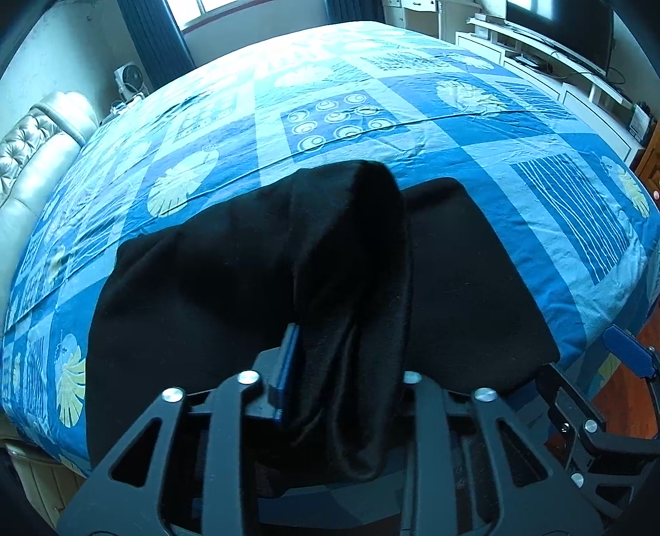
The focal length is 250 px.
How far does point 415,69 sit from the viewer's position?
38.4cm

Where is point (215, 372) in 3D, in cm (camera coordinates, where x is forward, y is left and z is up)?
(12.0, 6.2, -5.8)

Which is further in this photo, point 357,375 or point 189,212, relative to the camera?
point 189,212

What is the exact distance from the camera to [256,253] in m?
0.132

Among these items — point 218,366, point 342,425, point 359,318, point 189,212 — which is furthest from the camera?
point 189,212

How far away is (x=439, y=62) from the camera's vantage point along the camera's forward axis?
40.8 centimetres

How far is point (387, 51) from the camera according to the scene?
480 mm

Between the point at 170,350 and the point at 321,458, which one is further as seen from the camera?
the point at 170,350

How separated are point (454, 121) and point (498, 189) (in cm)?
13.2

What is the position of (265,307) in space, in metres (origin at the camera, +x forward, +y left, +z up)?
(0.129, 0.034, -0.022)

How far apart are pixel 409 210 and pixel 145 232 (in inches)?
11.89

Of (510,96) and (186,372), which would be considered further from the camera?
(510,96)

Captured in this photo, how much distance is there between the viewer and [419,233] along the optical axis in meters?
0.151

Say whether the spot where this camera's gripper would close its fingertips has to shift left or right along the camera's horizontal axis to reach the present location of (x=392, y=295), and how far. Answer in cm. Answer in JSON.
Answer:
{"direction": "right", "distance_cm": 2.5}

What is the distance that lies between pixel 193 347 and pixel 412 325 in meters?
0.123

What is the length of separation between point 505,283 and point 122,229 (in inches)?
17.26

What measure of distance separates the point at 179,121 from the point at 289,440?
657mm

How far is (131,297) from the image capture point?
0.457 feet

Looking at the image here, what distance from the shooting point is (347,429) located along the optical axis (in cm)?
7.7

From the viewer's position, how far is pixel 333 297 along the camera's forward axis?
0.103m

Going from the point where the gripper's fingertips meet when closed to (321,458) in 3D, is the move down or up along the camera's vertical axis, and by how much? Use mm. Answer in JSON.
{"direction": "down", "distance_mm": 40}

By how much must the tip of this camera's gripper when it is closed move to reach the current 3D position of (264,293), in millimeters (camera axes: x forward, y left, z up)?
(-1, 34, 20)

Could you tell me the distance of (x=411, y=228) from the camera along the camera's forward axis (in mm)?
154

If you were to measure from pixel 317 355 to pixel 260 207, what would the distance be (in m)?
0.093

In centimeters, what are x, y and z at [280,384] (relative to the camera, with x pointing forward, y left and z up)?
(7.3, 1.6, -3.7)

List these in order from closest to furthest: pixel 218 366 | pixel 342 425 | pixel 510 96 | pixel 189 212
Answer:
pixel 342 425
pixel 218 366
pixel 189 212
pixel 510 96

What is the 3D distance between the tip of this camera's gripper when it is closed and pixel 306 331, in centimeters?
3.2
